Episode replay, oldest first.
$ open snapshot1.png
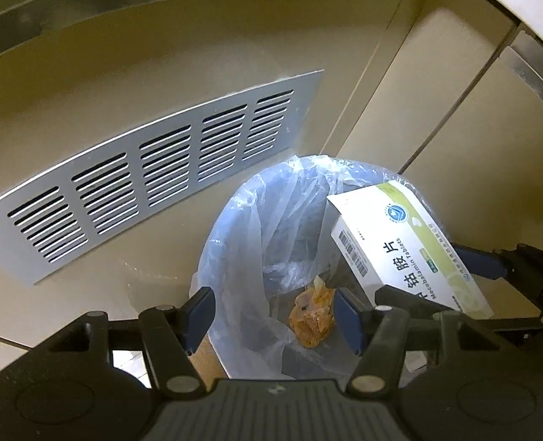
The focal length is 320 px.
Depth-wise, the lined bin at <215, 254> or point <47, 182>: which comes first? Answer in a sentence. For the lined bin at <215, 254> versus point <47, 182>, closer to the camera is point <47, 182>.
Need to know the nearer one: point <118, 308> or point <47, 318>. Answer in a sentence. Between point <118, 308> and point <47, 318>, the lens is nearest to point <47, 318>.
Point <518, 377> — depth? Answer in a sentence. Along the camera's viewing axis, point <518, 377> is 5.0 centimetres out.
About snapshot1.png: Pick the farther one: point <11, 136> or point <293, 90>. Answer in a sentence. Of point <11, 136> and point <293, 90>, the more distant from the viewpoint is point <293, 90>.
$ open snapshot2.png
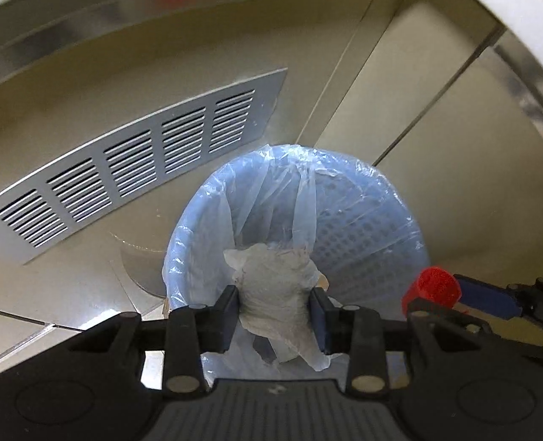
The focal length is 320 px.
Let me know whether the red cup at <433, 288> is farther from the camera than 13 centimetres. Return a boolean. true
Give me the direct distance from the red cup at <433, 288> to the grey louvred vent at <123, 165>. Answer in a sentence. The segment joining the red cup at <433, 288> and the grey louvred vent at <123, 165> has a length of 20.8 centimetres.
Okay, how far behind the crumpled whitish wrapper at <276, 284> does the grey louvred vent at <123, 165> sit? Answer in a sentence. In this image, the grey louvred vent at <123, 165> is behind the crumpled whitish wrapper at <276, 284> by roughly 3.9 centimetres.
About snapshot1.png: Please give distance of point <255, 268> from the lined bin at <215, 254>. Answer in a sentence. The straight-line distance between point <255, 268> and the lined bin at <215, 254> is 10.9 centimetres.
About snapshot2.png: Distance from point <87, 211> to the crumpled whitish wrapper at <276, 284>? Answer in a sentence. From the crumpled whitish wrapper at <276, 284> to point <87, 211> it is 14.4 centimetres.
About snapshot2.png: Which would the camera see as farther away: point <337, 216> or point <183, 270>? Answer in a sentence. Between point <337, 216> and point <183, 270>, the greater distance from the camera belongs to point <337, 216>.
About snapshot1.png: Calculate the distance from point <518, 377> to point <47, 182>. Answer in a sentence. distance from point <518, 377> to point <47, 182> is roughly 18.5 centimetres
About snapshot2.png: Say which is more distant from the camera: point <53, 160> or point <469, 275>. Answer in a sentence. Depth comparison of point <53, 160> and point <469, 275>: the farther is point <469, 275>.
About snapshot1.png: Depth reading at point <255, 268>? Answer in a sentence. The estimated depth of point <255, 268> from the camera is 33.0 centimetres.
